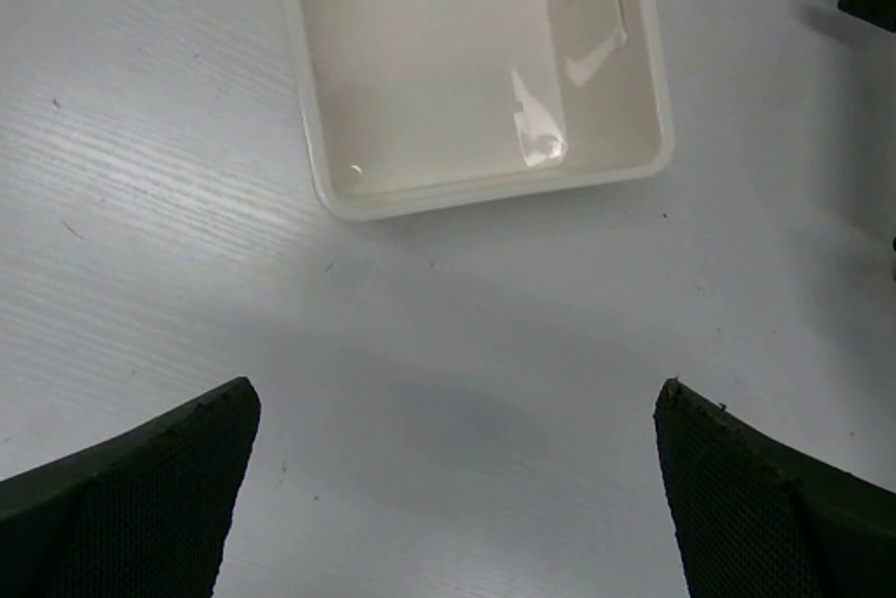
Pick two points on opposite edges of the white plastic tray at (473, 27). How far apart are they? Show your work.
Actual size ≈ 14.0 cm
Edge pixels: (296, 57), (655, 6)
Apparent size = √((655 - 296)² + (57 - 6)²) = 363 px
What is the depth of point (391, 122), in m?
0.336
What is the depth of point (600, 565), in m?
0.386
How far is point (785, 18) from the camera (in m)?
0.384
